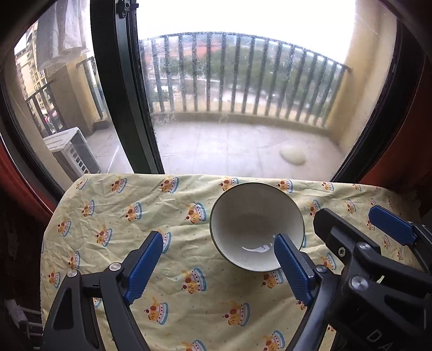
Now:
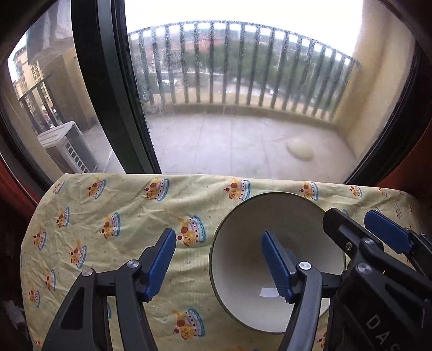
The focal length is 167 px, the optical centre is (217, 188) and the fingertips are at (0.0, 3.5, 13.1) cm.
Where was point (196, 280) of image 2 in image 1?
[200, 247]
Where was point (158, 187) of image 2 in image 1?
[171, 183]
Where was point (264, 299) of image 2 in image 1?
[247, 253]
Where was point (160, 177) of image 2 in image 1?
[171, 176]
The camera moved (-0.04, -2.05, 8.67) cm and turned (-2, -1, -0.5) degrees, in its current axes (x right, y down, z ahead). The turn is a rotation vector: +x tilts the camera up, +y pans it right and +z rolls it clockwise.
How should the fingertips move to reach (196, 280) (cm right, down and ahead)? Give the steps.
In image 1: (200, 247)
Lens distortion: too large to triangulate
Depth by eye ~ 16.7 cm
Right of the camera ~ -2.4 cm
Down from the camera ~ 10.4 cm
From the fingertips = (right, down, depth) - fingertips = (-2.4, 10.4, 16.7) - (0.0, 3.5, 13.1) = (-2.4, 6.9, 3.6) cm
Would closing now pinch that exact spot? no
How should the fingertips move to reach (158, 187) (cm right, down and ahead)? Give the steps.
In image 1: (171, 183)
Lens distortion: small
With the camera's turn undone = (171, 183) rotated by (2, 1, 0.5) degrees = (174, 177)
Disparity in x = 174 - 158 = 16 px
Pixels from centre = 174 - 217 = -43 px
Depth = (focal length * move right - pixels from centre * move ahead) / disparity = (167 * (-0.04) - (-43) * 8.67) / 16 = (-6.68 - (-372.81)) / 16 = 366.13 / 16 = 22.9 cm
Right of the camera ~ -8.5 cm
Down from the camera ~ -0.2 cm
From the fingertips = (right, down, depth) - fingertips = (-8.5, -0.2, 22.9) - (0.0, 3.5, 13.1) = (-8.5, -3.7, 9.8) cm
Would closing now pinch that exact spot? no
